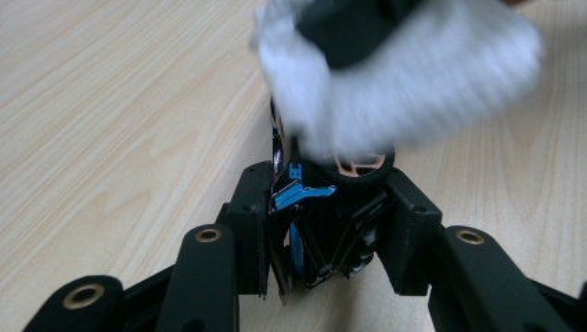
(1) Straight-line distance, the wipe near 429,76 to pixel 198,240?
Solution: 6.7 cm.
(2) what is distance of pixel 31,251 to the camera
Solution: 13.8 cm.
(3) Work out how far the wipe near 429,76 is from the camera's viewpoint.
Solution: 7.4 cm.
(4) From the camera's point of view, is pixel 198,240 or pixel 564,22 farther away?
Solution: Pixel 564,22.
